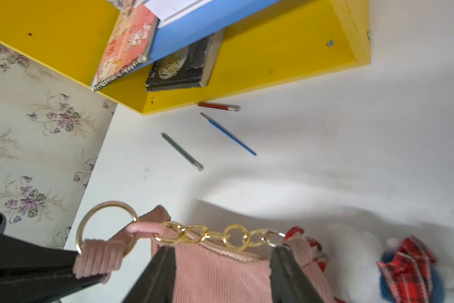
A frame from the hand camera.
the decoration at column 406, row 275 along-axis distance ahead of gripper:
1.8 in
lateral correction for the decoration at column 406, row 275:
right
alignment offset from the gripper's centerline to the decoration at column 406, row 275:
5.3 in right and 3.2 in down
